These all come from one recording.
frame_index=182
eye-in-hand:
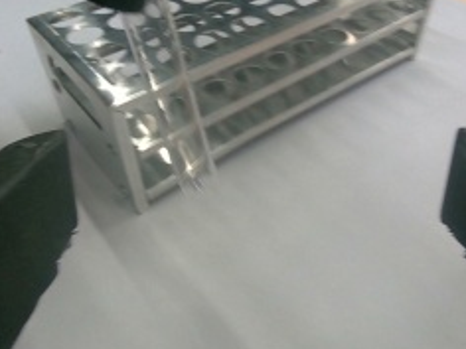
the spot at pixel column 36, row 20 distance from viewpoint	22.7 cm
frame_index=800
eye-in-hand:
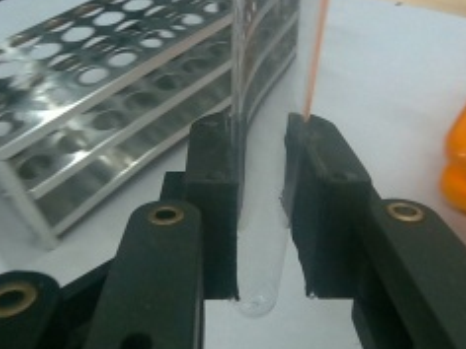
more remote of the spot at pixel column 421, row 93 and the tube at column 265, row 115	the spot at pixel column 421, row 93
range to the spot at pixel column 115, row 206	25.5 cm
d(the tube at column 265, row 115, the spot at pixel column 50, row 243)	20.6 cm
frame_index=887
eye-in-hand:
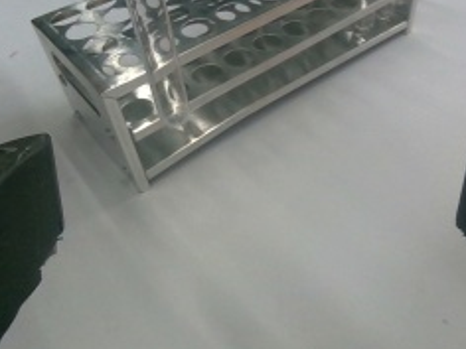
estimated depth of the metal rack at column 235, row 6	23.6 cm
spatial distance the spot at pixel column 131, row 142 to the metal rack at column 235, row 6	9.6 cm
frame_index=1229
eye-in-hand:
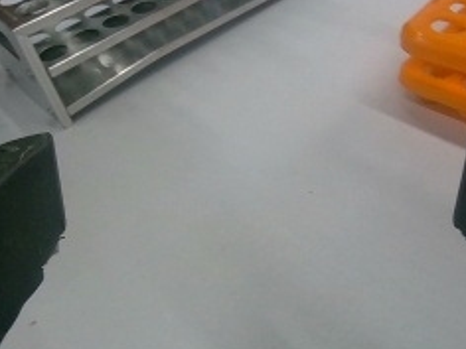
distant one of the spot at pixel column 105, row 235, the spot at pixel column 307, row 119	the spot at pixel column 307, row 119
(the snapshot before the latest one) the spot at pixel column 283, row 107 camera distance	28.6 cm
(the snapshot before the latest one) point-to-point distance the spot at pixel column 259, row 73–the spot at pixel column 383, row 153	8.8 cm
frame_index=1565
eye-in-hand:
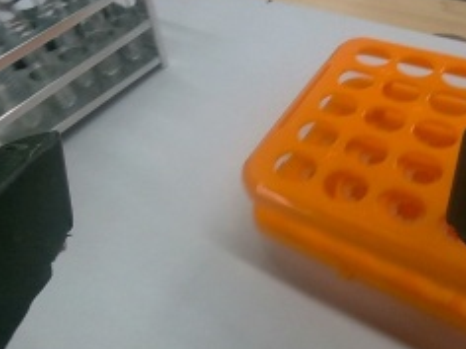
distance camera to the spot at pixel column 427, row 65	22.0 cm
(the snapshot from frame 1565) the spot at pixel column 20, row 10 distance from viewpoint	25.1 cm
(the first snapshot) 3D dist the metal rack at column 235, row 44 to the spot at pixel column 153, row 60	4.1 cm
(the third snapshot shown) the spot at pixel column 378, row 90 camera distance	28.9 cm
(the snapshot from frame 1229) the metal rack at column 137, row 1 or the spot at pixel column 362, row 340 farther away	the metal rack at column 137, row 1
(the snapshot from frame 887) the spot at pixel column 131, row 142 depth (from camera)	22.3 cm
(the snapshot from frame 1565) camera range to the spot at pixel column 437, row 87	20.5 cm
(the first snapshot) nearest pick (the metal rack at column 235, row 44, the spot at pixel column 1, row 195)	the spot at pixel column 1, row 195
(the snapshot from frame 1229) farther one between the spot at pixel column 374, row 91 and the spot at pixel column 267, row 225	the spot at pixel column 374, row 91
